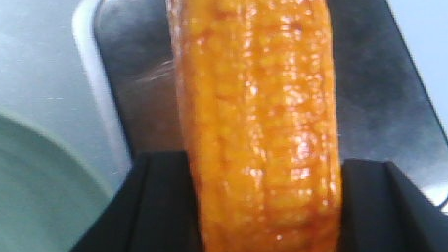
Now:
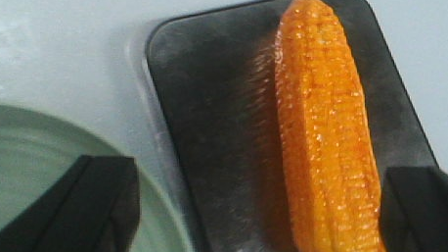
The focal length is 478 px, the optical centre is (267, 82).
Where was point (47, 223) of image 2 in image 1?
on the gripper
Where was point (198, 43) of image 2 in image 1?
[158, 9]
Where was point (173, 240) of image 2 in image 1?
hidden
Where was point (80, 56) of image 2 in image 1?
[29, 31]
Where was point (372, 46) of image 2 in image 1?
[368, 5]
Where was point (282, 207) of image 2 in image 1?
hidden
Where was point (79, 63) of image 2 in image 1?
[28, 39]
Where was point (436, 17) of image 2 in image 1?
out of view
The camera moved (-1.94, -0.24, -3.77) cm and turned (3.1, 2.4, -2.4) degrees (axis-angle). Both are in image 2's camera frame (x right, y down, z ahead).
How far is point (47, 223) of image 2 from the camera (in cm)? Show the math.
Match in image 1: it moves with the camera, so can't triangulate
Depth ~ 8.5 cm
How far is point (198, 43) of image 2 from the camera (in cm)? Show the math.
Match in image 1: (158, 9)
Lens distortion: small
Corrected for the turn = (158, 9) rotated by (-3.1, -2.4, 2.4) degrees = (140, 30)
Shift in x = 140 - 198 = -58 px
Pixels from centre = 140 - 267 = -127 px
Depth = (focal length * move right - pixels from centre * move ahead) / shift = (478 * (-1.94) - (-127) * (-3.77)) / (-58) = (-927.32 - 478.79) / (-58) = -1406.11 / (-58) = 24.2 cm
